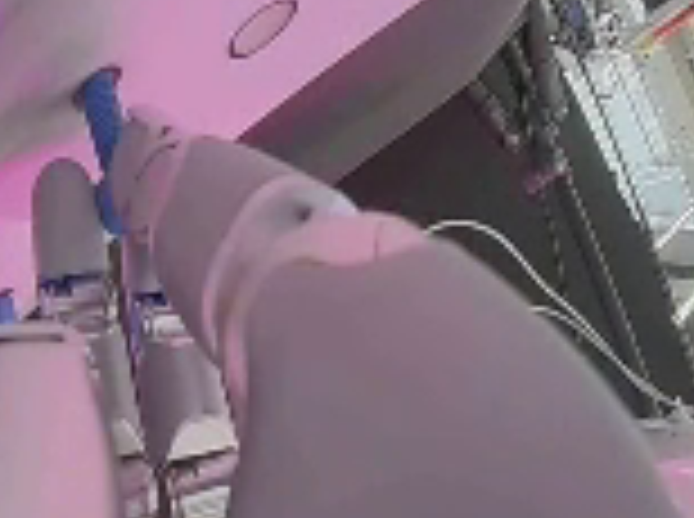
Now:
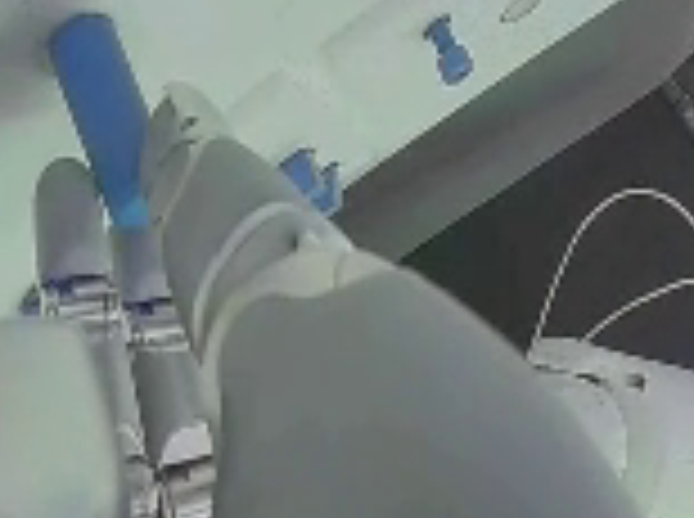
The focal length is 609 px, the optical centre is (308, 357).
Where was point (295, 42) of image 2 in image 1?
out of view
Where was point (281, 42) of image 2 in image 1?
out of view
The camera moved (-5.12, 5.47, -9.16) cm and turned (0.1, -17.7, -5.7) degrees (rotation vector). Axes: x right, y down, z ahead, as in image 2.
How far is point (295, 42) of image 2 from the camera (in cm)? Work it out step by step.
Match in image 1: out of view, so can't triangulate
Estimated depth: about 19.5 cm
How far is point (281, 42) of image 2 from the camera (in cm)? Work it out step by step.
Match in image 1: out of view, so can't triangulate
Estimated depth: about 19.2 cm
